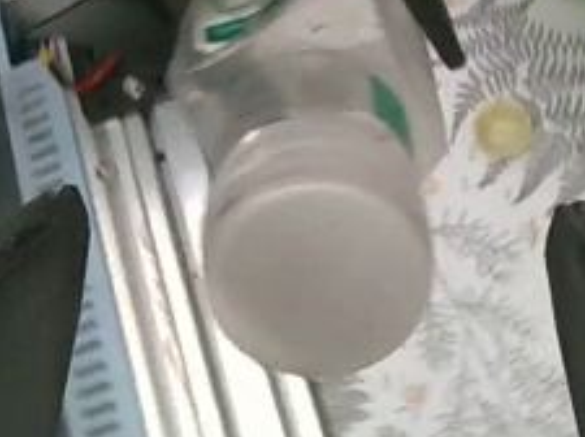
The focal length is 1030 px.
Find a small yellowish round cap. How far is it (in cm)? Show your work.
Pixel: (500, 128)
Edge pixels: (481, 106), (526, 152)
Size in the image = √((526 − 481)² + (152 − 106)²) = 64 px
Real size ≈ 3.5 cm
Depth = focal length × real size / size in the image = 1030 × 3.5 / 64 = 56.3 cm
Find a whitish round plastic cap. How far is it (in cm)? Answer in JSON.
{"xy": [318, 248], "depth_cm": 16.7}
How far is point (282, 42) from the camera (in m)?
0.231
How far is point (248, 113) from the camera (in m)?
0.205
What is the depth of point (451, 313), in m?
0.516
